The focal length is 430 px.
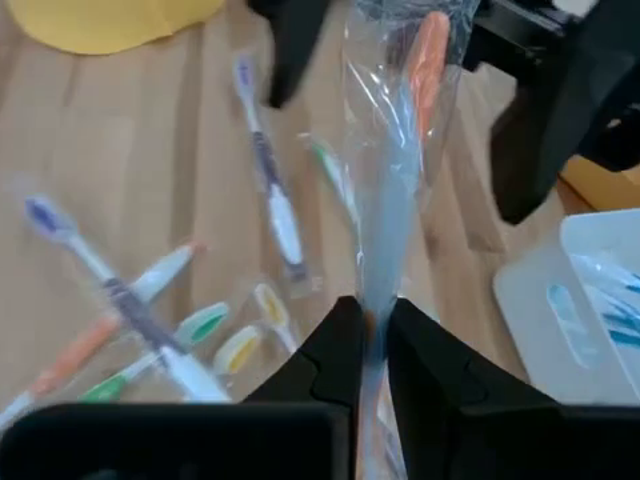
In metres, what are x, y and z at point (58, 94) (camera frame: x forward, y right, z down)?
(0.295, -0.175, -0.098)

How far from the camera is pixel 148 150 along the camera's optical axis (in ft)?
0.98

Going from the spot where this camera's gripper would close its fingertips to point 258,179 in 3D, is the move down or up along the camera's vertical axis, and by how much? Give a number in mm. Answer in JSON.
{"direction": "up", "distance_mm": 63}

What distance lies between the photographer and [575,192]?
446mm

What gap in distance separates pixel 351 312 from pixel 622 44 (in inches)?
4.00

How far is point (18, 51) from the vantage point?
0.30 metres

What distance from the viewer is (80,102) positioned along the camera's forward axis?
29.8 centimetres

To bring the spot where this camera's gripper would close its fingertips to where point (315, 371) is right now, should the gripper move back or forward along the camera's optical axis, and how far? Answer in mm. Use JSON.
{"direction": "back", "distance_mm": 41}

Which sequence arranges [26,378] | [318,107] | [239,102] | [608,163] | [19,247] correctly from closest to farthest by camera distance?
[608,163] → [26,378] → [19,247] → [239,102] → [318,107]

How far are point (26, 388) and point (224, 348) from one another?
9.7 cm

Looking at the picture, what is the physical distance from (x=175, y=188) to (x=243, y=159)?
0.06m

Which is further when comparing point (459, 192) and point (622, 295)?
point (459, 192)

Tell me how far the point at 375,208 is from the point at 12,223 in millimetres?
242

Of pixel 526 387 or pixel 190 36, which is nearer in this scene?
pixel 526 387

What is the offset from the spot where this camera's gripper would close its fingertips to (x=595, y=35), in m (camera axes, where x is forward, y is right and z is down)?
(0.003, 0.058, -0.073)

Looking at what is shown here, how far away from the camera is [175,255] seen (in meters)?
0.27

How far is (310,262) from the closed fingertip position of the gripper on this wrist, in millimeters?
195

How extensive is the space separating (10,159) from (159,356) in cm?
15.4

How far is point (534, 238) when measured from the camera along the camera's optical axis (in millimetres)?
393

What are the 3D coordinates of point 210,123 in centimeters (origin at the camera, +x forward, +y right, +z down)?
(32.5, -8.1, -8.7)

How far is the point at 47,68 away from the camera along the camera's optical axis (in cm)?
30.0

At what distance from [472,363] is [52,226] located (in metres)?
0.25

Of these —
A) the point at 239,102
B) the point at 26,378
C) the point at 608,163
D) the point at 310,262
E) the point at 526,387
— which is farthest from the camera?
the point at 239,102

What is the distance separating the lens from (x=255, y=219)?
0.995 ft

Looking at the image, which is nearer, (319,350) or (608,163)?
(319,350)

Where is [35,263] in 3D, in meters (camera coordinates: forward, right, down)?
(0.244, -0.158, 0.013)

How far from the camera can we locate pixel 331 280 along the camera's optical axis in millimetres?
302
